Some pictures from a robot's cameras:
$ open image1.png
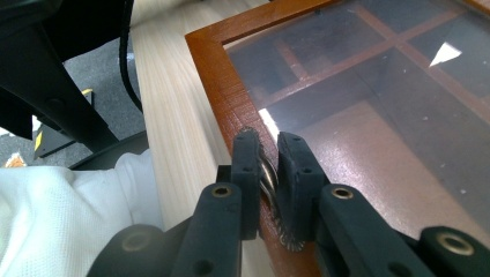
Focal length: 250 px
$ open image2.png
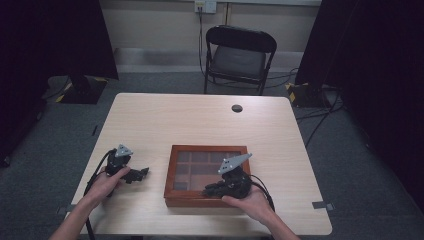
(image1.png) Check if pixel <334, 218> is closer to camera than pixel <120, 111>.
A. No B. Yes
B
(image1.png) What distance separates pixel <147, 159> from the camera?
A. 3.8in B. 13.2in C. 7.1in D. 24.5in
B
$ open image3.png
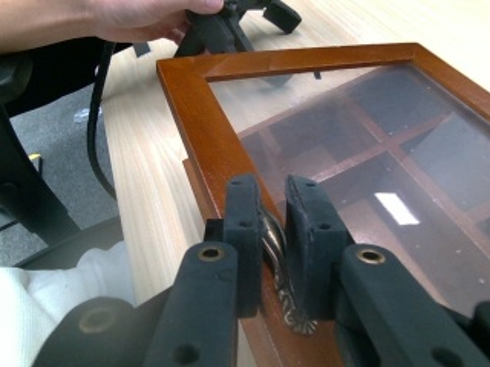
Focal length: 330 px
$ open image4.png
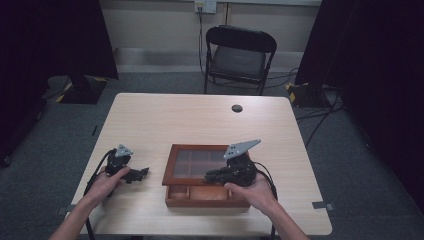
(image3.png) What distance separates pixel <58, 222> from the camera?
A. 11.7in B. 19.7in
B
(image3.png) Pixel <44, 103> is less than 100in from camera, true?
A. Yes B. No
A
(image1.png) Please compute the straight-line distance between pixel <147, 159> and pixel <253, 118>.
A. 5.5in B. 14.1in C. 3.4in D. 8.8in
D
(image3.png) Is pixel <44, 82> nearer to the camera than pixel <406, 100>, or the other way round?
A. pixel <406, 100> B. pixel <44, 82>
A
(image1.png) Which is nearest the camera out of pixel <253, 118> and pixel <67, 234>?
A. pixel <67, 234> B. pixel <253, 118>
B
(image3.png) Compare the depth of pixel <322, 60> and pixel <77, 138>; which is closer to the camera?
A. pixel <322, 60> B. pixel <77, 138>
A
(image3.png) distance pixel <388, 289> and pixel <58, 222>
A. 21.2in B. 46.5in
A
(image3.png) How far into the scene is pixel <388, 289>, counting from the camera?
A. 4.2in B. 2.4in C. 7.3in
B
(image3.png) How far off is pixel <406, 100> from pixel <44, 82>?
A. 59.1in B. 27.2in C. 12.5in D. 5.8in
A
